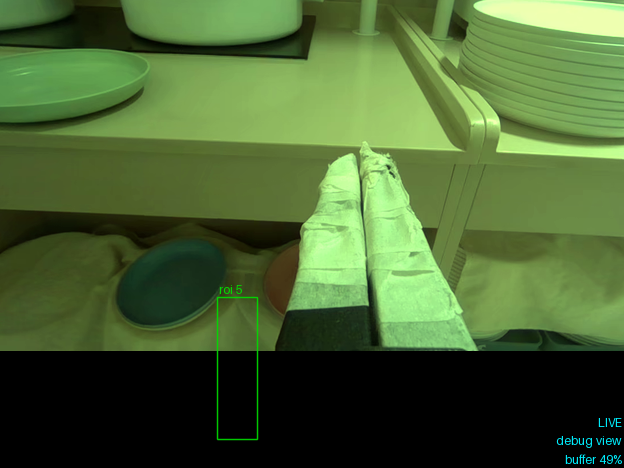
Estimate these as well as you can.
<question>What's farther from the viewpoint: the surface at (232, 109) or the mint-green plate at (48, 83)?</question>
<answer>the mint-green plate at (48, 83)</answer>
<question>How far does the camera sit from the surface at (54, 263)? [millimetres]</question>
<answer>around 734 millimetres</answer>
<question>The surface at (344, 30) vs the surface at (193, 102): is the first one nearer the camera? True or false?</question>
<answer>false</answer>
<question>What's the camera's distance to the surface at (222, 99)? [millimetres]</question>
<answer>around 398 millimetres</answer>
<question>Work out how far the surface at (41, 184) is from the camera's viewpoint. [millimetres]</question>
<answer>around 358 millimetres</answer>
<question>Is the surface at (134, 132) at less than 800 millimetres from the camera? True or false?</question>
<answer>true</answer>
